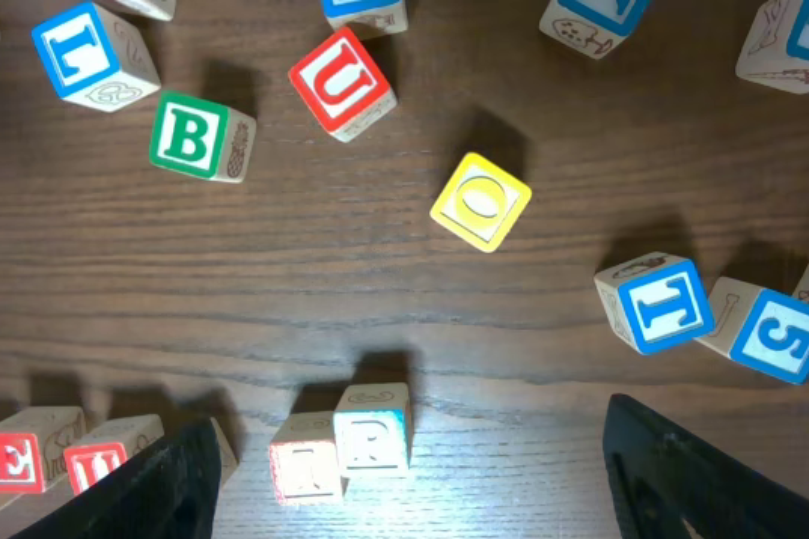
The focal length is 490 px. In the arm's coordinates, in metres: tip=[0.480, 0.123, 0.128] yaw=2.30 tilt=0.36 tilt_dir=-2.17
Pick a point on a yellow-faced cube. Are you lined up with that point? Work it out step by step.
Yellow-faced cube: pixel (484, 197)
Going straight down, the gripper lands at: (425, 321)
Error right in the image ≈ 0.024 m
Error up in the image ≈ 0.055 m
Image right, in the arm's axes = (cos(yaw), sin(yaw)) = (cos(2.30), sin(2.30)) = (-0.666, 0.746)
Image up, in the arm's axes = (-sin(yaw), cos(yaw)) = (-0.746, -0.666)
Move = error right · image right + error up · image up = 0.024 · (-0.666, 0.746) + 0.055 · (-0.746, -0.666) = (-0.057, -0.019) m
New position = tip + move = (0.480, 0.123) + (-0.057, -0.019) = (0.423, 0.104) m
Distance to move = √((-0.057)² + (-0.019)²) = 0.060 m
Lined up (within 0.02 m)? 0.060 ≥ 0.02, so no
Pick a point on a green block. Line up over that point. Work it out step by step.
Green block: pixel (193, 119)
Going straight down, the gripper lands at: (425, 321)
Error right in the image ≈ -0.092 m
Error up in the image ≈ 0.086 m
Image right, in the arm's axes = (cos(yaw), sin(yaw)) = (cos(2.30), sin(2.30)) = (-0.666, 0.746)
Image up, in the arm's axes = (-sin(yaw), cos(yaw)) = (-0.746, -0.666)
Move = error right · image right + error up · image up = -0.092 · (-0.666, 0.746) + 0.086 · (-0.746, -0.666) = (-0.003, -0.126) m
New position = tip + move = (0.480, 0.123) + (-0.003, -0.126) = (0.477, -0.003) m
Distance to move = √((-0.003)² + (-0.126)²) = 0.126 m
Lined up to begin with (within 0.02 m)? 0.126 ≥ 0.02, so no
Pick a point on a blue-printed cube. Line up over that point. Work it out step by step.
Blue-printed cube: pixel (92, 50)
Going straight down, the gripper lands at: (425, 321)
Error right in the image ≈ -0.132 m
Error up in the image ≈ 0.114 m
Image right, in the arm's axes = (cos(yaw), sin(yaw)) = (cos(2.30), sin(2.30)) = (-0.666, 0.746)
Image up, in the arm's axes = (-sin(yaw), cos(yaw)) = (-0.746, -0.666)
Move = error right · image right + error up · image up = -0.132 · (-0.666, 0.746) + 0.114 · (-0.746, -0.666) = (0.003, -0.174) m
New position = tip + move = (0.480, 0.123) + (0.003, -0.174) = (0.483, -0.051) m
Distance to move = √(0.003² + (-0.174)²) = 0.174 m
Lined up to begin with (within 0.02 m)? 0.174 ≥ 0.02, so no
